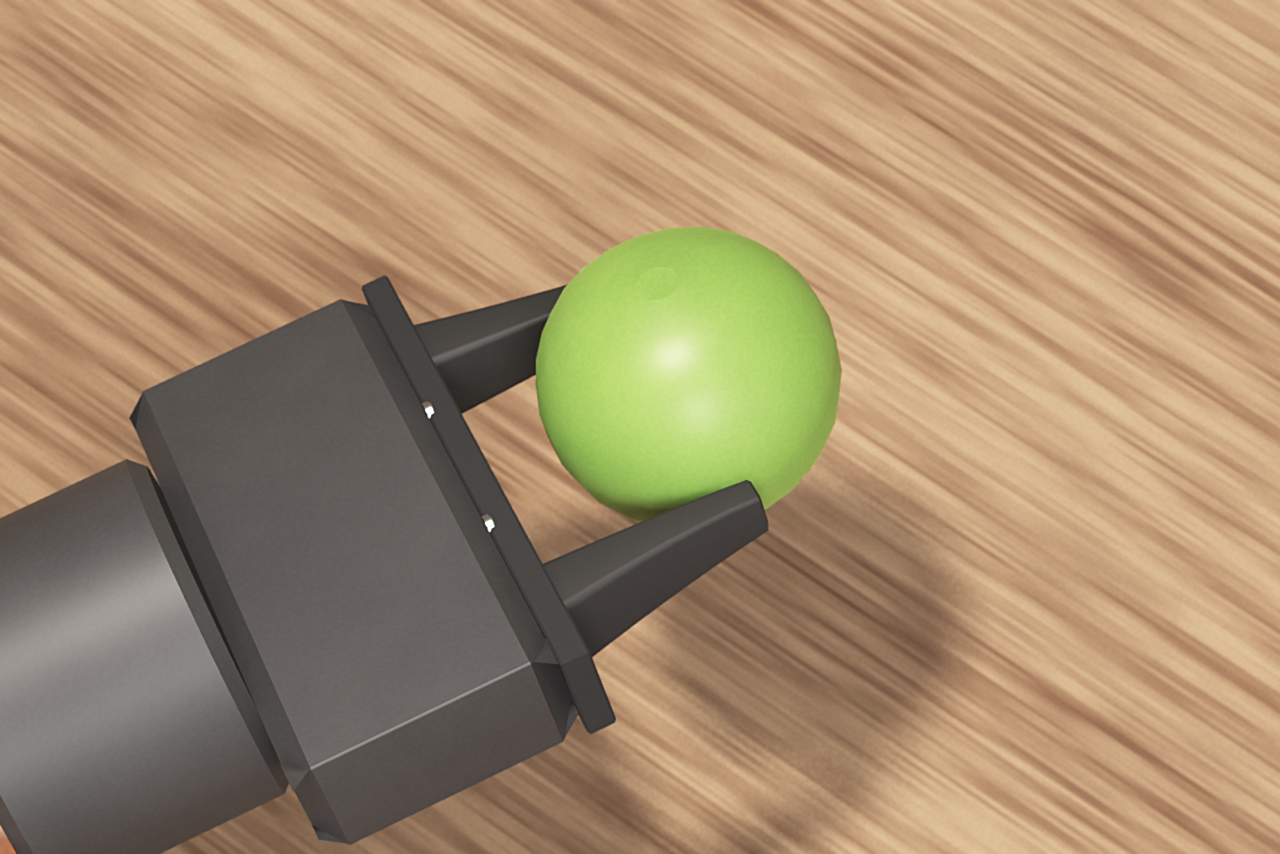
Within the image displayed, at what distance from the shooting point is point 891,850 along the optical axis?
2.475 ft

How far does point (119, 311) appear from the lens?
0.809 m

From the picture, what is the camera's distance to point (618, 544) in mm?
641

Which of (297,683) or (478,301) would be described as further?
(478,301)

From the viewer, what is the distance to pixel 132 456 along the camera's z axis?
797mm

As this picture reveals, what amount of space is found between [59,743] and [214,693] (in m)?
0.030

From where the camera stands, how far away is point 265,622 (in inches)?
25.27

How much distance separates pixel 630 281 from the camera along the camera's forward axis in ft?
2.135

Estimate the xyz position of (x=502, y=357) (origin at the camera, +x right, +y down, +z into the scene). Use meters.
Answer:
(-0.028, -0.014, 0.688)

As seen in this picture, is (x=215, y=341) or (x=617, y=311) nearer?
(x=617, y=311)

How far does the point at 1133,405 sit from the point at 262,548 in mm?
228

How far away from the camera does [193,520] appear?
0.665 m

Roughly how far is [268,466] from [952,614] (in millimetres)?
180

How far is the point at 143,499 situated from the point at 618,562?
0.090m

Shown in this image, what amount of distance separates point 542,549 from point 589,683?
0.512ft

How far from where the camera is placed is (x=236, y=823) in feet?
2.518

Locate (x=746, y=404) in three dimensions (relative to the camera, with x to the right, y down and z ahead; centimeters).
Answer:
(2.0, -0.4, 64.1)

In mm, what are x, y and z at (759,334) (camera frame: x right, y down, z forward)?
(23, -18, 643)

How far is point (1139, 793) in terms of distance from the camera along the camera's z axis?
75.4cm

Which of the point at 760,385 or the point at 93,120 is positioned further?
the point at 93,120

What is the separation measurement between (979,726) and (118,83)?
0.261 m
